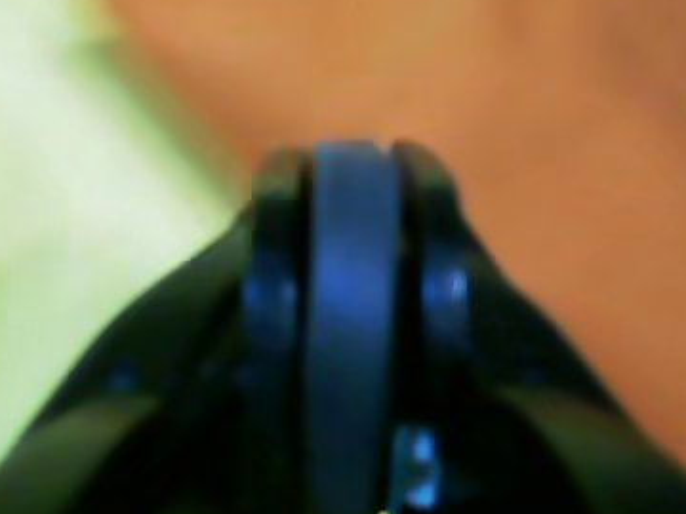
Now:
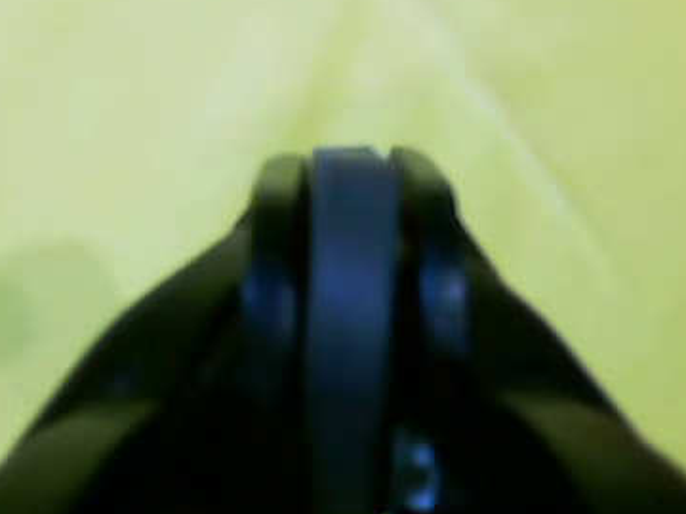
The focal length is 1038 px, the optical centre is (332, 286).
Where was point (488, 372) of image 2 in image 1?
on the gripper
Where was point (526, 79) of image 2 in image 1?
hidden
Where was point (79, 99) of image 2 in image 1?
out of view
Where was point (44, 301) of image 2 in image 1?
out of view
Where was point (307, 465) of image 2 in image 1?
on the gripper
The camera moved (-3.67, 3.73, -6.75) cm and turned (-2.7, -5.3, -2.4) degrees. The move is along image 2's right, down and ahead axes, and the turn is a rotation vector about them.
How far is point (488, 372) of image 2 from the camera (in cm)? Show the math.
In image 1: it moves with the camera, so can't triangulate
Depth by eye ~ 8.7 cm
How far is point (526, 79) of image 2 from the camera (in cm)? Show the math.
In image 1: hidden, so can't triangulate
Depth by eye ~ 23.9 cm
